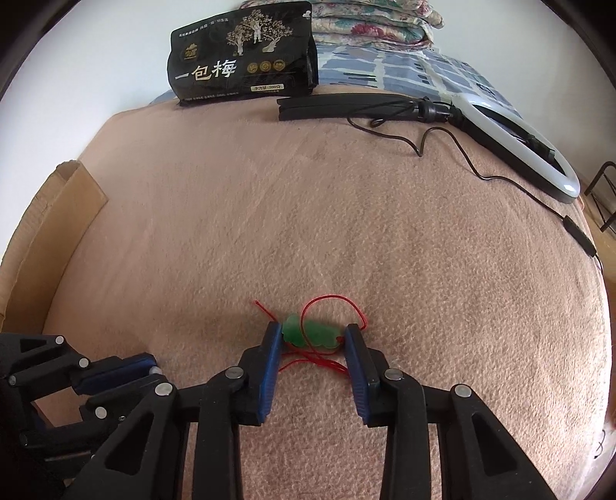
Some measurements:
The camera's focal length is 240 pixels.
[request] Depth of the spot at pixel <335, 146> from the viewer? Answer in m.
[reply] approximately 0.20 m
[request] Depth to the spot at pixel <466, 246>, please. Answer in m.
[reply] approximately 0.14 m
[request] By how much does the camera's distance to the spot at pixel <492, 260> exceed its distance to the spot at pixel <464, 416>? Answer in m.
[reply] approximately 0.08 m
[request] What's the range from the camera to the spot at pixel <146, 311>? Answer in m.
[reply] approximately 0.13 m
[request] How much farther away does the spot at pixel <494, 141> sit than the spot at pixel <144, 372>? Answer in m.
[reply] approximately 0.08 m
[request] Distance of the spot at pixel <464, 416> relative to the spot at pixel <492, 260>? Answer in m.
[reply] approximately 0.13 m
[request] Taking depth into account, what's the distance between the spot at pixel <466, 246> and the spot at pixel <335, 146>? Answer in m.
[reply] approximately 0.14 m
